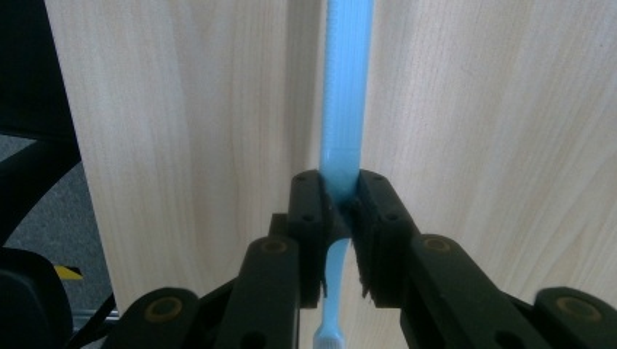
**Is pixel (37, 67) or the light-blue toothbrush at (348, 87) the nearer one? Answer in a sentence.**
Between the light-blue toothbrush at (348, 87) and pixel (37, 67), the nearer to the camera turns out to be the light-blue toothbrush at (348, 87).

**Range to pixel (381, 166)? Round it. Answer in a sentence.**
The z-distance from the camera to pixel (381, 166) is 0.15m.

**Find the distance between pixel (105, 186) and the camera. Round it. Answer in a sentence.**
In camera coordinates, pixel (105, 186) has a depth of 0.16m.

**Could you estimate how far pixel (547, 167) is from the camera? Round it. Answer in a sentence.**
Relative to the camera, pixel (547, 167) sits at a depth of 0.15m.

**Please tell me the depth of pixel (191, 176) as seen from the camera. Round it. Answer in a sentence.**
Seen from the camera, pixel (191, 176) lies at a depth of 0.15m.

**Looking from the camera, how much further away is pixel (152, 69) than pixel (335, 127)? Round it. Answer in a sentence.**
The depth offset of pixel (152, 69) relative to pixel (335, 127) is 0.05m.

